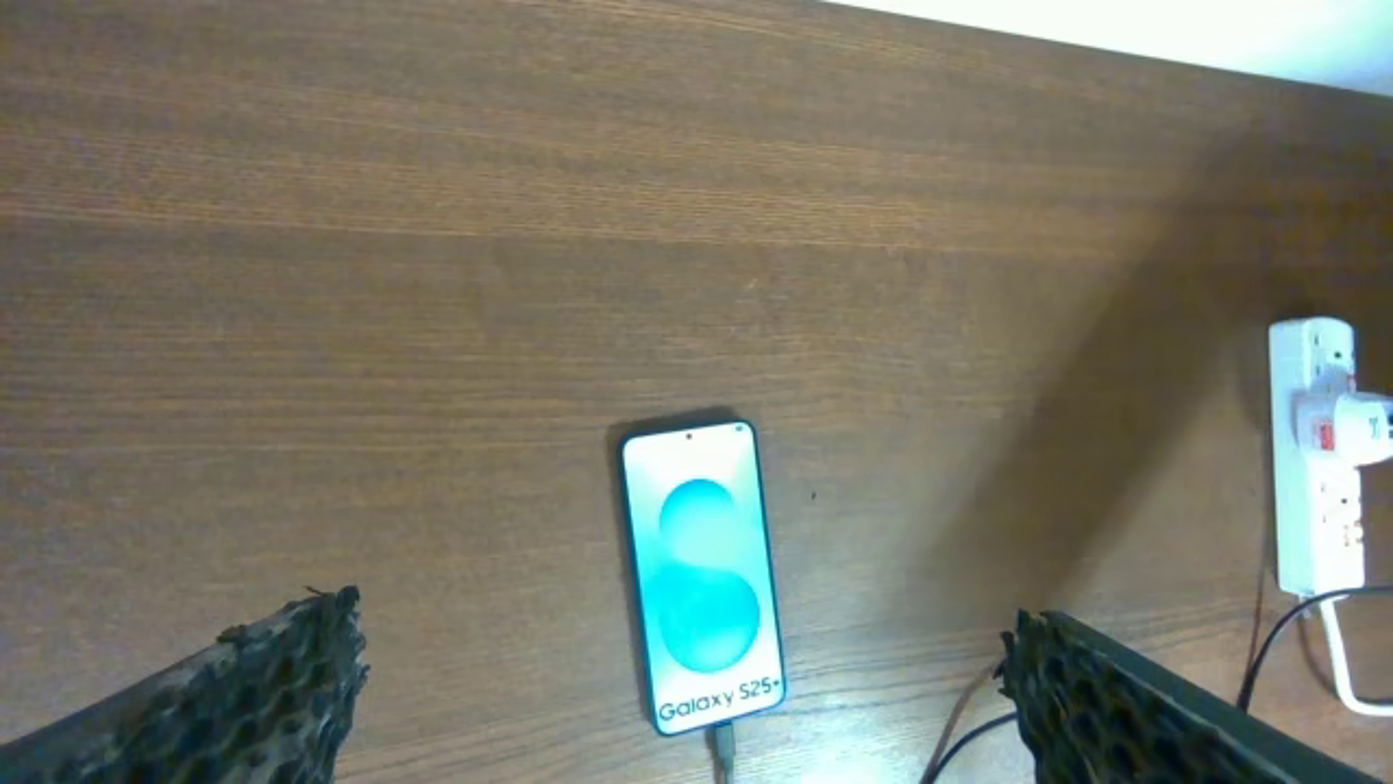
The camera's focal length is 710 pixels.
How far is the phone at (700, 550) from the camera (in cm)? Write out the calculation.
Physical span ≈ 15.5 cm
Edge pixels: (685, 429), (721, 719)
Span in pixels = √((721 − 685)² + (719 − 429)²) = 292 px
Distance = focal length × physical span / span in pixels = 710 × 15.5 / 292 = 37.7 cm
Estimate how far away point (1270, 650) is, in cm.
52.7
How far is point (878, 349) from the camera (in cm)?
42.3
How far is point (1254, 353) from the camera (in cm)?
53.3
